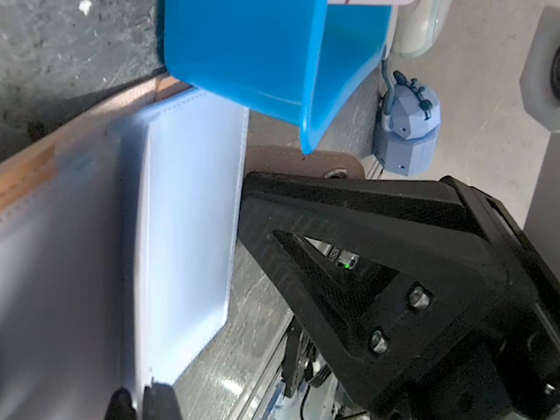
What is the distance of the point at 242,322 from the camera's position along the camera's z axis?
0.256 m

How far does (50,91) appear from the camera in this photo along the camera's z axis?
8.1cm

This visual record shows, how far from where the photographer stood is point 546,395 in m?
0.158

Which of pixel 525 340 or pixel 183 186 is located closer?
pixel 183 186

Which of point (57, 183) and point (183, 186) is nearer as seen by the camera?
point (57, 183)

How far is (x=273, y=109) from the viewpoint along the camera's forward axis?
102 millimetres

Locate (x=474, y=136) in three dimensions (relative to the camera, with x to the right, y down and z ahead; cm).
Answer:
(23.0, -9.2, 68.9)

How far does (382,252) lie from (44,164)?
11.7 cm

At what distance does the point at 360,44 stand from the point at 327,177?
0.153 ft

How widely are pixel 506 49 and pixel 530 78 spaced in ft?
1.710

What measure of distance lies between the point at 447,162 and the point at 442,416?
572 mm

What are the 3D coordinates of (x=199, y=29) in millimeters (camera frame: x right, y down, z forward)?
(-18, -38, 104)

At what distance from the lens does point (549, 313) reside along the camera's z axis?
6.73 inches

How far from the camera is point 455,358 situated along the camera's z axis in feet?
0.578

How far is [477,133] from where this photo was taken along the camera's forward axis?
0.688m

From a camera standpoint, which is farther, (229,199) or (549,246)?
(549,246)

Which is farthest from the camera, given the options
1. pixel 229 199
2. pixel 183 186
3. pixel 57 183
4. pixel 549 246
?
pixel 549 246

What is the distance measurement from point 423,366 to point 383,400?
1.9 cm

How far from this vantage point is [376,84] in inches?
18.90

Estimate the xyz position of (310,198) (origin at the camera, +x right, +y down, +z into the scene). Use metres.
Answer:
(0.008, -0.005, 0.175)

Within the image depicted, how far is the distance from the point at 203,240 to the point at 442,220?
0.084 m

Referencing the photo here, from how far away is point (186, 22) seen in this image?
105mm

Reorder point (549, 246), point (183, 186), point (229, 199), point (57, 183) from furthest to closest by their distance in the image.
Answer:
point (549, 246)
point (229, 199)
point (183, 186)
point (57, 183)
